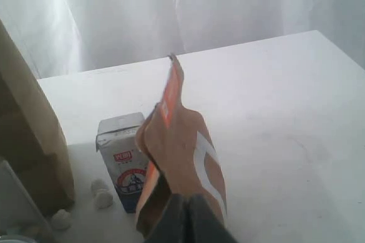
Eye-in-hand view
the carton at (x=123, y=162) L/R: Left
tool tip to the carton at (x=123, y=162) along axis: 176 millimeters
